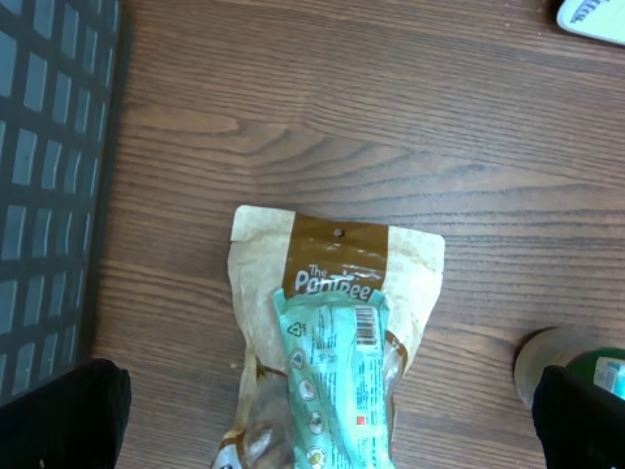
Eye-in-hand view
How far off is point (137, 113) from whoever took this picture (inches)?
Seen from the camera, point (137, 113) lies at a depth of 12.7 inches.
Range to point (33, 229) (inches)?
In camera coordinates, point (33, 229) has a depth of 8.5 inches.
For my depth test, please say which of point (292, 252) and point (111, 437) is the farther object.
Looking at point (292, 252) and point (111, 437), the one further back is point (292, 252).
